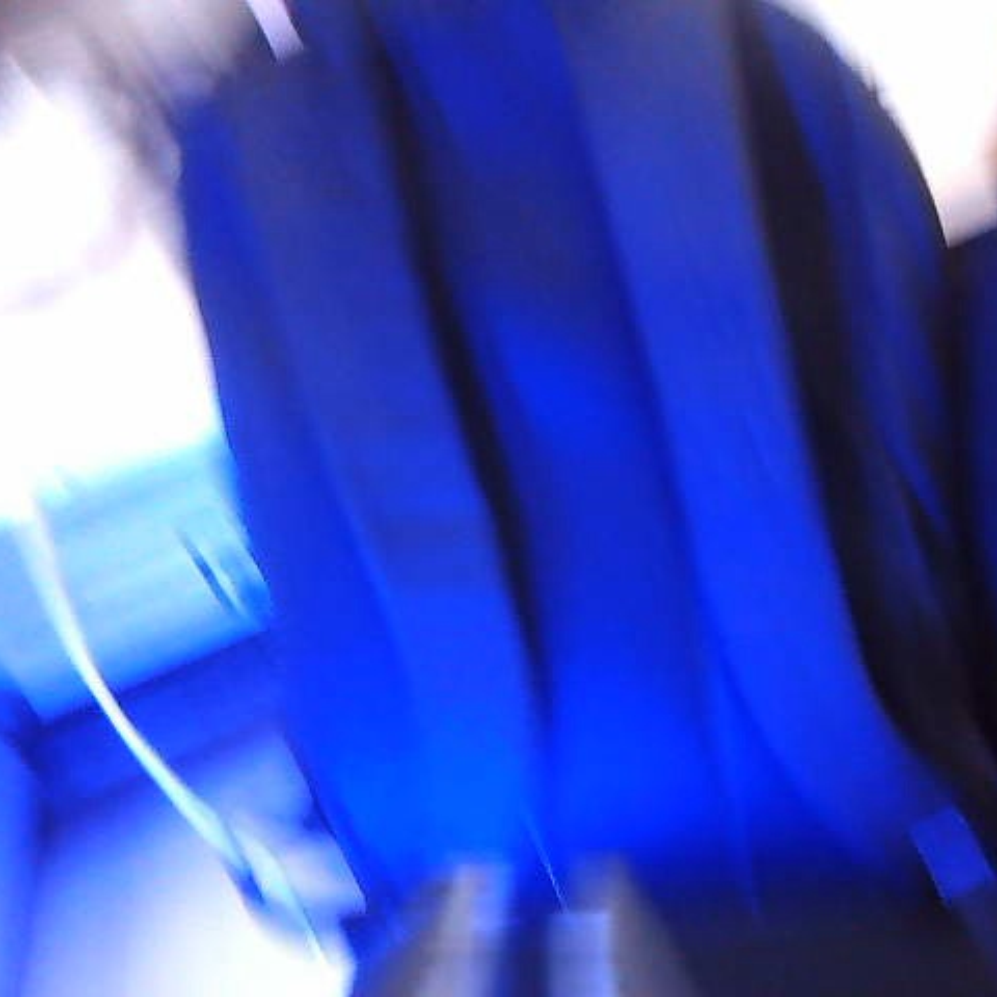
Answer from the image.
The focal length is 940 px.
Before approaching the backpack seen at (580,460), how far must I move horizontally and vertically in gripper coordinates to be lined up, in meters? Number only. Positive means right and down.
[-0.018, 0.108]
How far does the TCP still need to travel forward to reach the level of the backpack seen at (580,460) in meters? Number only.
0.276
